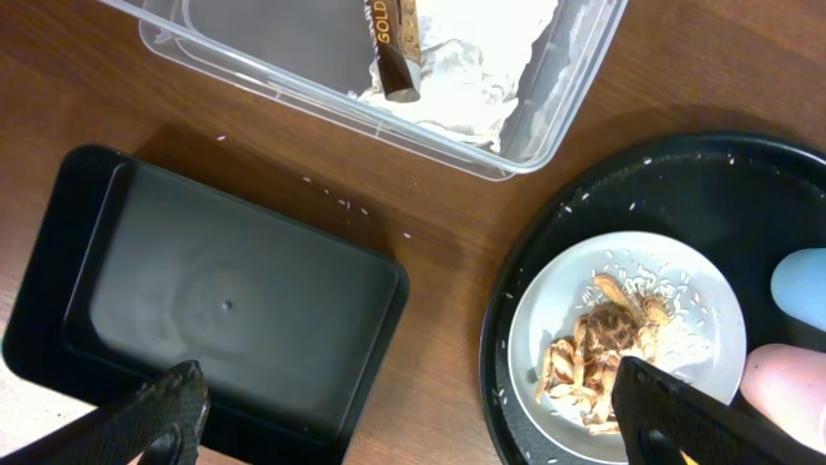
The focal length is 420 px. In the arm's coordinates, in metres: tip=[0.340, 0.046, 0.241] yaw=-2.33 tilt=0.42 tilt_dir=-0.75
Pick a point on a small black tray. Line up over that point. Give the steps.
Small black tray: at (176, 275)
Going straight down, the gripper lands at: (414, 264)
Offset right in the picture ≈ -0.198 m
Offset up in the picture ≈ -0.012 m
Picture right, in the arm's axes = (cos(yaw), sin(yaw)) = (cos(-2.33), sin(-2.33)) = (-0.688, -0.725)
Picture up, in the arm's axes = (-sin(yaw), cos(yaw)) = (0.725, -0.688)
Move = offset right * picture right + offset up * picture up = -0.198 * (-0.688, -0.725) + (-0.012) * (0.725, -0.688) = (0.128, 0.152) m
Target = tip + move = (0.340, 0.046) + (0.128, 0.152) = (0.468, 0.198) m
Length of the move = sqrt(0.128^2 + 0.152^2) = 0.199 m
Lined up already (within 0.02 m)? 0.199 >= 0.02, so no
